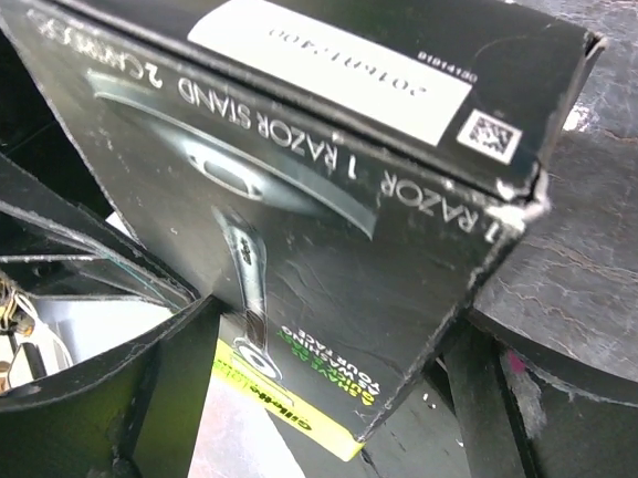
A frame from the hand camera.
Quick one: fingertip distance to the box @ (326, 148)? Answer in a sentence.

Measured from the fingertips, the box @ (326, 148) is 3.6 inches away.

